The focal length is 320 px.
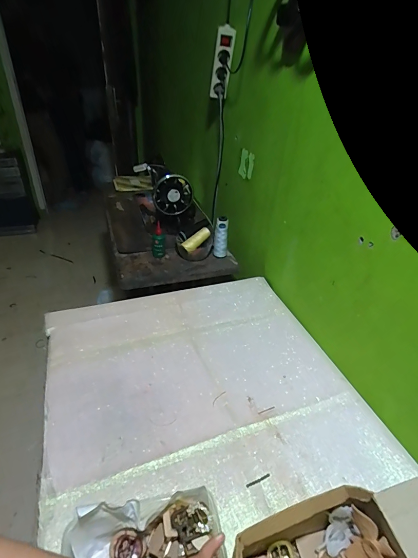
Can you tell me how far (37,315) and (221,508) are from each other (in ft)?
5.457

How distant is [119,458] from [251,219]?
2.347ft

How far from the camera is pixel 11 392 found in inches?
56.52

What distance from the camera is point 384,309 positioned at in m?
0.571

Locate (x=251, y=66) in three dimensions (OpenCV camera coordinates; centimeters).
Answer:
(11.0, -54.5, 81.6)

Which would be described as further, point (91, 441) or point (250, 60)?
point (250, 60)

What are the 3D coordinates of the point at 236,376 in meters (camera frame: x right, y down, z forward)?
(0.059, 0.207, 0.677)

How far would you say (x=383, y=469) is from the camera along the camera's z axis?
1.734ft

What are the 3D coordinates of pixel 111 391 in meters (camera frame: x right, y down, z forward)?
(-0.195, 0.225, 0.639)

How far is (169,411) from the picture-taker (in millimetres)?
605

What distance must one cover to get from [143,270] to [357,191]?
65.2 cm

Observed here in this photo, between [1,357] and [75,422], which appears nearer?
[75,422]

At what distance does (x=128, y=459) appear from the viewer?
1.752 feet

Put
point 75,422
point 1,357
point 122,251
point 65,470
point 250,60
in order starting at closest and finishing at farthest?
1. point 65,470
2. point 75,422
3. point 250,60
4. point 122,251
5. point 1,357

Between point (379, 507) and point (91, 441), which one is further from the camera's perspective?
point (91, 441)

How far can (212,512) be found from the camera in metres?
0.430

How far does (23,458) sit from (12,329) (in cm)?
73.3

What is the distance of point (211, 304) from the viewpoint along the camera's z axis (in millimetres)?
852

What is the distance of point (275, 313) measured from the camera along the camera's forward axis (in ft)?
2.748

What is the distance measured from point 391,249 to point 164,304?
1.780ft

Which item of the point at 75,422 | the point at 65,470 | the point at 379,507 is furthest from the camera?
the point at 75,422

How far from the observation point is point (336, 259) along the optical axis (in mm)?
657

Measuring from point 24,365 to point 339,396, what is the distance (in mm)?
1496
